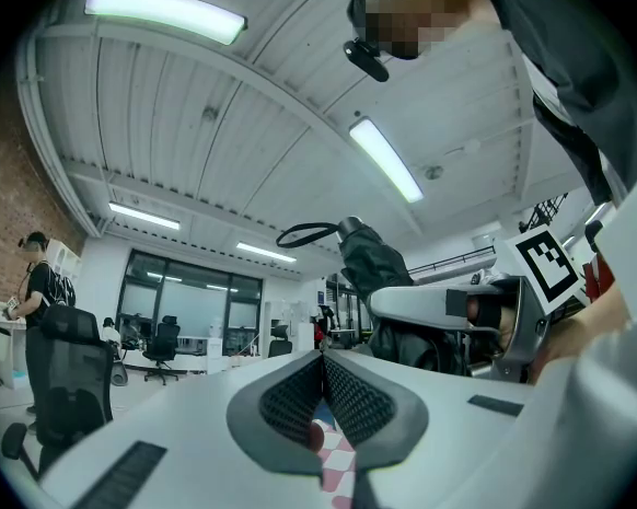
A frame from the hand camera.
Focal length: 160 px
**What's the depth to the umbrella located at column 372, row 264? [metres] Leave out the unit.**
0.17

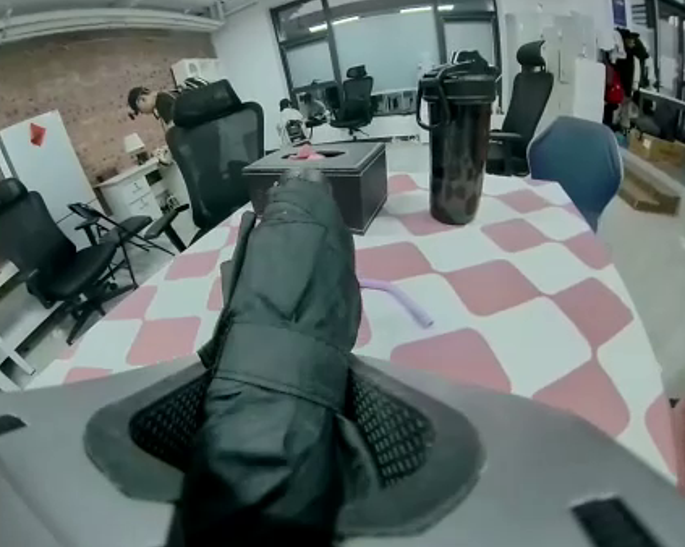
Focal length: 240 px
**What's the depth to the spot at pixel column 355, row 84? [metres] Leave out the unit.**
2.96

